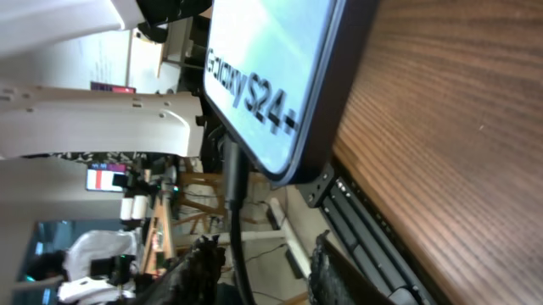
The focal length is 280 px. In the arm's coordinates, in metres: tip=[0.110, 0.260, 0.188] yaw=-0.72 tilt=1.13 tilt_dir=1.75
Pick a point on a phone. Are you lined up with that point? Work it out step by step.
Phone: pixel (285, 45)
Where the gripper would land if lowered straight down: (511, 224)
Gap right in the image ≈ 0.046 m (measured in the arm's xy plane; from this camera angle, the point appears left of the landing spot)
Gap up in the image ≈ 0.047 m
Image right, in the arm's axes = (cos(yaw), sin(yaw)) = (cos(-0.72), sin(-0.72)) = (0.752, -0.659)
Image up, in the arm's axes = (-sin(yaw), cos(yaw)) = (0.659, 0.752)
Move = gap right × image right + gap up × image up = 0.046 × (0.752, -0.659) + 0.047 × (0.659, 0.752) = (0.066, 0.005) m
Target = tip + move = (0.110, 0.260) + (0.066, 0.005) = (0.176, 0.265) m
Distance to move = √(0.066² + 0.005²) = 0.066 m
Lined up (within 0.02 m)? 0.066 ≥ 0.02, so no
